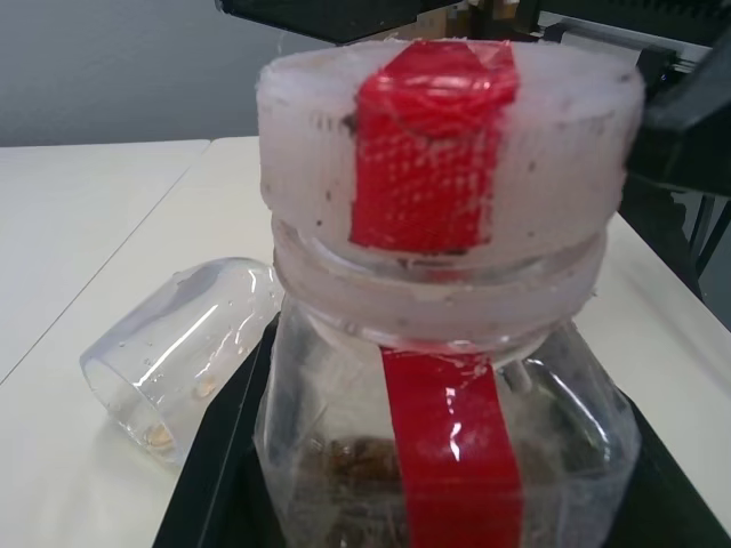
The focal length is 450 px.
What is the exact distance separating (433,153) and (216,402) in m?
0.049

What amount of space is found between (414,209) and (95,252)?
375 millimetres

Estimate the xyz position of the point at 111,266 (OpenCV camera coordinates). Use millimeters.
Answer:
(-194, -9, 344)

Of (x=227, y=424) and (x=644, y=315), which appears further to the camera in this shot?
(x=644, y=315)

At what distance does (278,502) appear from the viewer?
61mm

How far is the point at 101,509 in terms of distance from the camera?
7.37 inches

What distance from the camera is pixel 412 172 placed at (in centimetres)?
5.9

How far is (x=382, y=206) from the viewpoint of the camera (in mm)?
61

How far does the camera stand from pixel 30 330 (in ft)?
0.934

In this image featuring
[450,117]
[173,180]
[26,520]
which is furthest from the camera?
[173,180]

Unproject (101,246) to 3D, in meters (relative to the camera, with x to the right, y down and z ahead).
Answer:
(-0.217, -0.027, 0.369)

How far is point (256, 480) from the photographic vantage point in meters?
0.062

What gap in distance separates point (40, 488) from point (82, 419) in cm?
3.5

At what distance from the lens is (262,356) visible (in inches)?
2.89

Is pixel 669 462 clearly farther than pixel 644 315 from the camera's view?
No

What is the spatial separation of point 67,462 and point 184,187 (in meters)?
0.305

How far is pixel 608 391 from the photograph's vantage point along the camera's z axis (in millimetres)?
68
